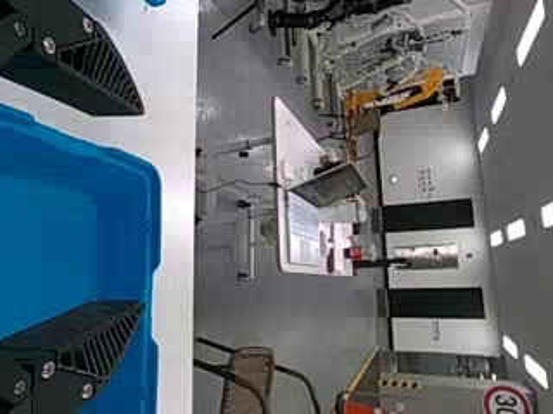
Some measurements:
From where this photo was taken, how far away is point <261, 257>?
approximately 2.77 meters

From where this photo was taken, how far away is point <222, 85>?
approximately 2.44 meters

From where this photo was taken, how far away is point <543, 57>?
approximately 4.56 meters

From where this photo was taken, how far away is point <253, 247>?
approximately 2.47 meters

